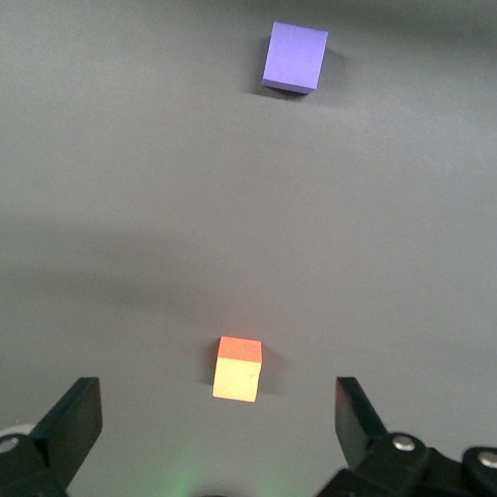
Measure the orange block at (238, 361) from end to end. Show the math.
Physical span ≈ 8.4 cm
Edge pixels: (233, 399), (242, 339)
Span in the image = √((242 - 233)² + (399 - 339)²) = 61 px
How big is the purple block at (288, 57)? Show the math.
Physical span ≈ 6.0 cm
Edge pixels: (268, 53), (321, 64)
Span in the image = √((321 - 268)² + (64 - 53)²) = 54 px
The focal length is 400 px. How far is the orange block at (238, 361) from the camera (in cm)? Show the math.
Depth = focal length × physical span / span in the image = 400 × 8.4 / 61 = 55.1 cm
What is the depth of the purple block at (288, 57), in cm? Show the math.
Depth = focal length × physical span / span in the image = 400 × 6.0 / 54 = 44.4 cm
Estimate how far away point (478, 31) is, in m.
0.478
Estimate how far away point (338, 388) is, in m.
0.152
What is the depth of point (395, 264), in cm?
55.6
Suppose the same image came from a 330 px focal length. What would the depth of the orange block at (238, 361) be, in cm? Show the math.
Depth = focal length × physical span / span in the image = 330 × 8.4 / 61 = 45.4 cm
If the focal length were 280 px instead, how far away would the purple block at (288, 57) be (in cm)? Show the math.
Depth = focal length × physical span / span in the image = 280 × 6.0 / 54 = 31.1 cm
